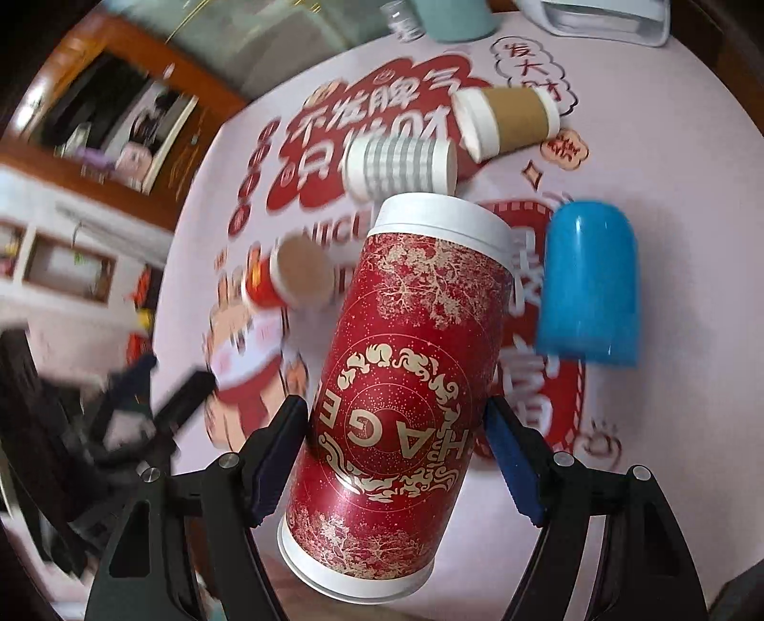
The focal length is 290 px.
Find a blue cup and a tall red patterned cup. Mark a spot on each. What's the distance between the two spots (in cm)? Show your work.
Blue cup: at (590, 296), depth ≈ 13.7 cm
Tall red patterned cup: at (409, 365), depth ≈ 9.7 cm
Offset in the image plane ≈ 10.9 cm
Depth offset = 13.7 - 9.7 = 4.0 cm
Total distance = √(offset in the image plane² + depth offset²) = √(10.9² + 4.0²) = 11.6 cm
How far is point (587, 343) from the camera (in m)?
0.14
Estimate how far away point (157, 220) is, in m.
0.96
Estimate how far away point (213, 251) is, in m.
0.41
